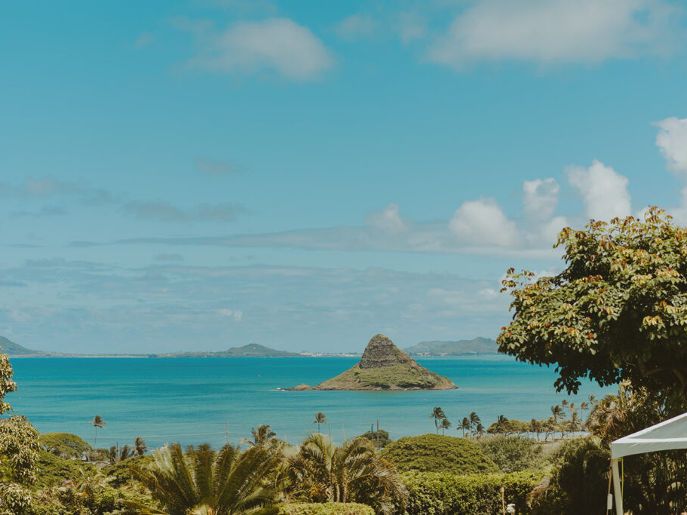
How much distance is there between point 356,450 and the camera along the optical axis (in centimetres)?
1822

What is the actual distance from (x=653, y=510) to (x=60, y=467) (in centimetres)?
3742

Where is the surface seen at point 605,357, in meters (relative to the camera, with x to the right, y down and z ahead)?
(5.05, 1.92, 12.56)

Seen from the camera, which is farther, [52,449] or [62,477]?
[52,449]

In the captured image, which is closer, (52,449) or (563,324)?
(563,324)

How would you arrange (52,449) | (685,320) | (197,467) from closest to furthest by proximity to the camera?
(685,320), (197,467), (52,449)

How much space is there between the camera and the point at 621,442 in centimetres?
612

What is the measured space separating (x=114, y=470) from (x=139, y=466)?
34050 millimetres

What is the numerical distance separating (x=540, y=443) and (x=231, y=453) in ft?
182

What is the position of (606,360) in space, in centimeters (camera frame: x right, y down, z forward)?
(513, 200, 1271)

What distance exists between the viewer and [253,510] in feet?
46.6

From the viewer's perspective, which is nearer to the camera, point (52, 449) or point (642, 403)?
point (642, 403)

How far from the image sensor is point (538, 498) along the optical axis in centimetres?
1832

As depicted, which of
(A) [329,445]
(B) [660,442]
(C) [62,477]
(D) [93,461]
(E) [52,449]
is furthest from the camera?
(D) [93,461]

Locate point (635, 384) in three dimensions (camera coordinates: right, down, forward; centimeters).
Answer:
(653, 285, 1460)

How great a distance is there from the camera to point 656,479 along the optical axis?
15.1m

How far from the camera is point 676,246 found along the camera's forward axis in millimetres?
12058

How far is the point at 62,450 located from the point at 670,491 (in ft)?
175

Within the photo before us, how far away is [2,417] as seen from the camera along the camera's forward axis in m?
15.3

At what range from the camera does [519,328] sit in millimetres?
12386

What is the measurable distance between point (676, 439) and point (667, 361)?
725 cm

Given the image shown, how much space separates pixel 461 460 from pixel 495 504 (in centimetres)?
2005

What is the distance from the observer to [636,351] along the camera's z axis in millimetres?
11693
